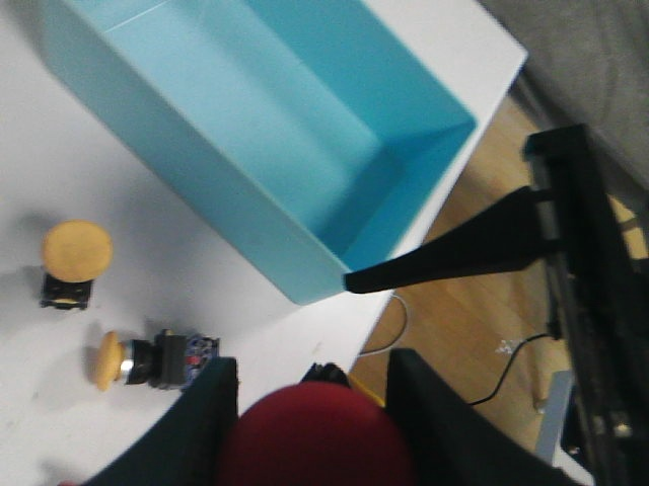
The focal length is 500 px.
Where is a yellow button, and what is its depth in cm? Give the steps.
Location: (77, 247)
Edge pixels: (77, 220), (77, 281)
Span in the image = 281 - 220 = 61 px
True span: about 3.6 cm
Depth = focal length * true span / span in the image = 500 * 3.6 / 61 = 29.5 cm
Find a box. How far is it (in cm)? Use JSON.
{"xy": [287, 115], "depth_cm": 49.2}
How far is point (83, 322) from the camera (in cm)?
34.8
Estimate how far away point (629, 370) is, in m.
0.157
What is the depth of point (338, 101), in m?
0.534
